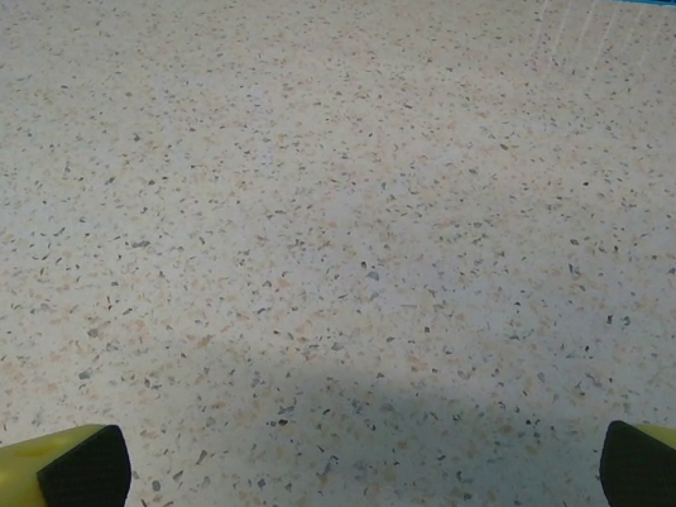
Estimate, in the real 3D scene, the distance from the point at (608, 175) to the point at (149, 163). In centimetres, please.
22.7 cm
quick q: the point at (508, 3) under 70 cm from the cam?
Yes
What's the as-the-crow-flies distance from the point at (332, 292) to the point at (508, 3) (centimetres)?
27.4 cm
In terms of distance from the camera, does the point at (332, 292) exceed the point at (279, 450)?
Yes
